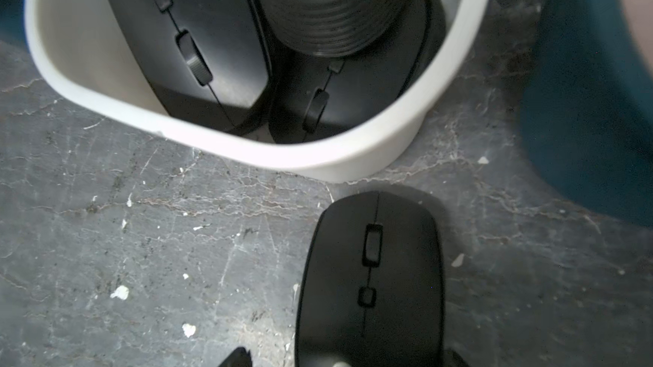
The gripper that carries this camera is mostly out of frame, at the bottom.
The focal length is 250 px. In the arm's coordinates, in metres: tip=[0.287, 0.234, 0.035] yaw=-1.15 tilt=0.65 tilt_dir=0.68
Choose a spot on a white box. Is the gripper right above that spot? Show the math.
White box: pixel (273, 159)
Going straight down, the gripper lands at: (348, 360)
Gap right in the image ≈ -0.011 m
Gap up in the image ≈ 0.059 m
Image right, in the arm's axes = (cos(yaw), sin(yaw)) = (cos(-1.15), sin(-1.15)) = (0.408, -0.913)
Image up, in the arm's axes = (-sin(yaw), cos(yaw)) = (0.913, 0.408)
Move = gap right * image right + gap up * image up = -0.011 * (0.408, -0.913) + 0.059 * (0.913, 0.408) = (0.049, 0.034) m
Goal = tip + move = (0.287, 0.234) + (0.049, 0.034) = (0.336, 0.268) m
Distance to move = sqrt(0.049^2 + 0.034^2) = 0.060 m
Lined up (within 0.02 m)? 0.060 >= 0.02, so no
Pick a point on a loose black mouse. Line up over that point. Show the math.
Loose black mouse: pixel (371, 303)
Going straight down, the gripper lands at: (348, 360)
Gap right in the image ≈ 0.009 m
Gap up in the image ≈ 0.020 m
Image right, in the arm's axes = (cos(yaw), sin(yaw)) = (cos(-1.15), sin(-1.15)) = (0.408, -0.913)
Image up, in the arm's axes = (-sin(yaw), cos(yaw)) = (0.913, 0.408)
Move = gap right * image right + gap up * image up = 0.009 * (0.408, -0.913) + 0.020 * (0.913, 0.408) = (0.022, 0.000) m
Goal = tip + move = (0.287, 0.234) + (0.022, 0.000) = (0.309, 0.234) m
Distance to move = sqrt(0.022^2 + 0.000^2) = 0.022 m
Lined up to begin with (within 0.02 m)? 0.022 >= 0.02, so no
